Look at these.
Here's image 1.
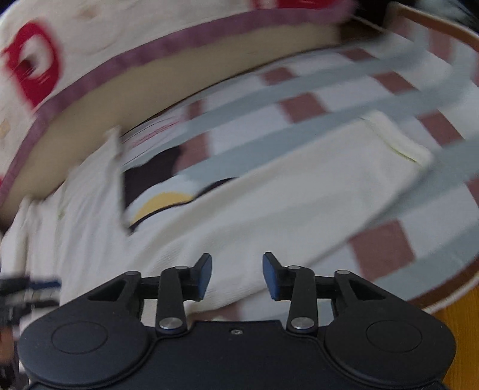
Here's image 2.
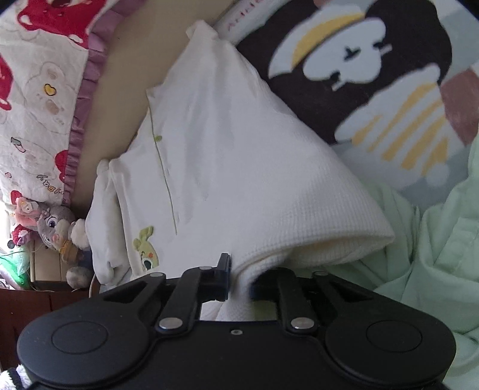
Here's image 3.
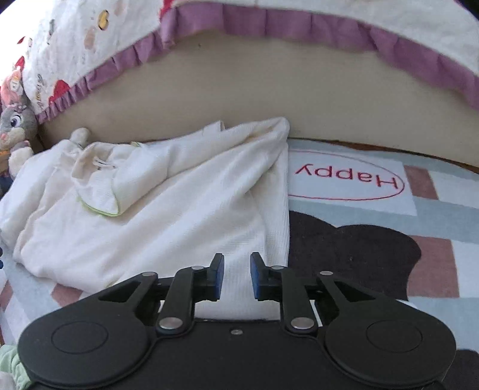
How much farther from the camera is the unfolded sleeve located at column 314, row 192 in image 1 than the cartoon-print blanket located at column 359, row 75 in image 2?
9.7 cm.
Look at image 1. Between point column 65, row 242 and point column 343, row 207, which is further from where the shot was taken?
Point column 65, row 242.
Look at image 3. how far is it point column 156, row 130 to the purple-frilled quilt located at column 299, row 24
Around 34.1 cm.
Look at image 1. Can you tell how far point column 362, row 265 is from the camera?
Around 20.2 cm.
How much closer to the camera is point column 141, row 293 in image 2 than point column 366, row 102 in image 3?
17.1 cm.
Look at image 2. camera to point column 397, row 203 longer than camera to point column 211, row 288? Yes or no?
Yes.
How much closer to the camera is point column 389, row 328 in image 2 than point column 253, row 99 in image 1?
34.0 cm.
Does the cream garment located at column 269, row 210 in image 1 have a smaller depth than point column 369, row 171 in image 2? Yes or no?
No.
